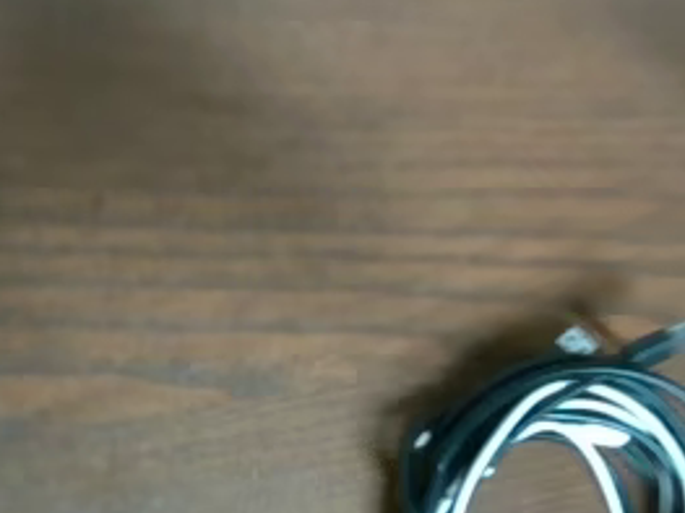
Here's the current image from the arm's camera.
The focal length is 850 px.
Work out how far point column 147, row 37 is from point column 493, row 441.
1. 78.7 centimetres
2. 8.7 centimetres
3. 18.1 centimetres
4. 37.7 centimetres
3.
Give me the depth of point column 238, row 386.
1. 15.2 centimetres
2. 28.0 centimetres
2.
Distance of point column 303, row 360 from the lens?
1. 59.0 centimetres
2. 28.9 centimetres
2.
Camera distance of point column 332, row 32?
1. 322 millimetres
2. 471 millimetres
1.
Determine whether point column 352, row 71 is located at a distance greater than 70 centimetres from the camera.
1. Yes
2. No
2.
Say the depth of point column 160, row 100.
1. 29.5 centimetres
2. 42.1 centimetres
1.
